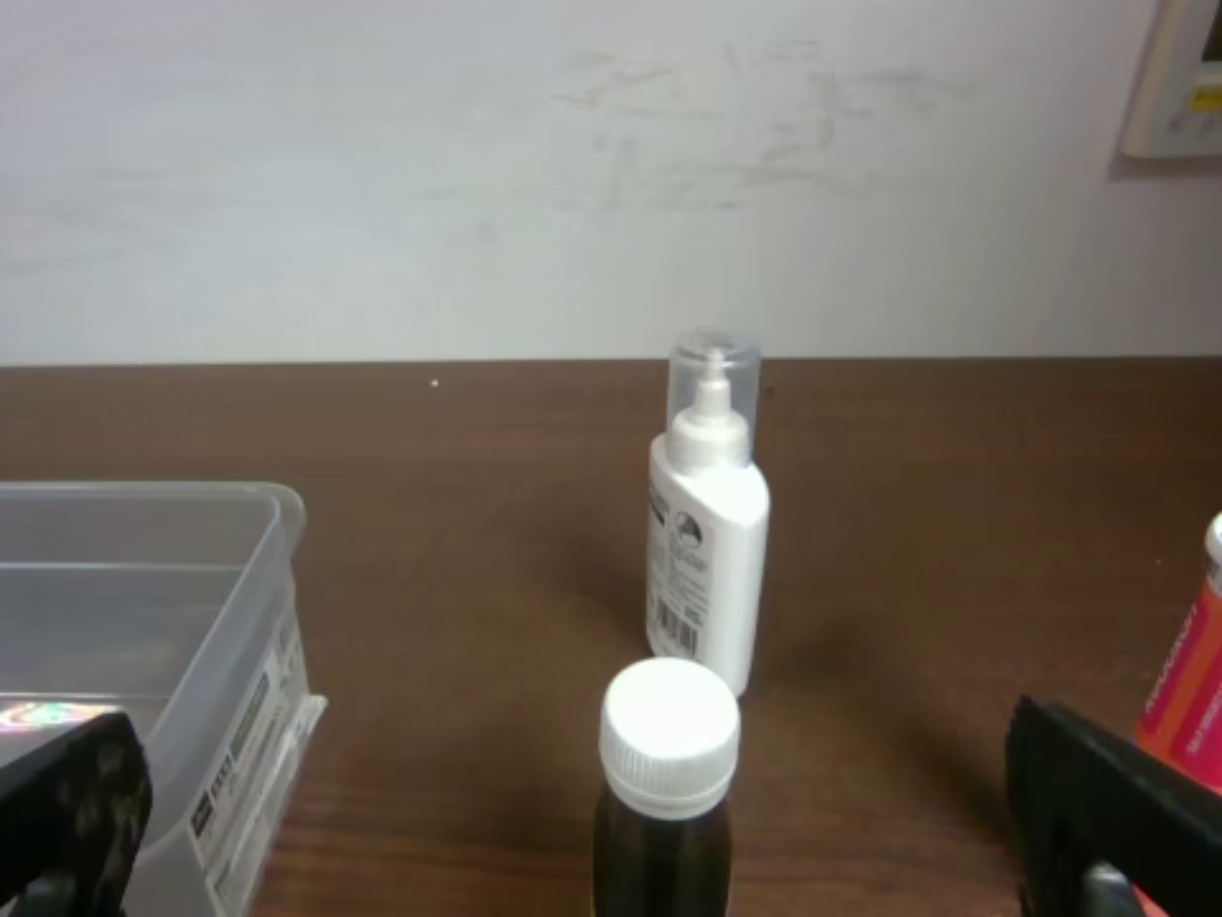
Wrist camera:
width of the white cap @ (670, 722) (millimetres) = 28
